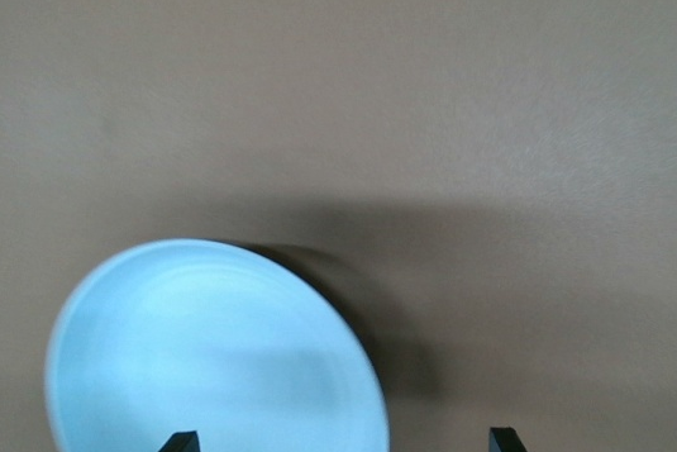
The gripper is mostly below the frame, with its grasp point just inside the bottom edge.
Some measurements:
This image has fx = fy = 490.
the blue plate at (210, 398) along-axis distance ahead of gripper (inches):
4.6
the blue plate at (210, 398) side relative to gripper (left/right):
left
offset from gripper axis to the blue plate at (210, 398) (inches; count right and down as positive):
[-3.3, 1.3]
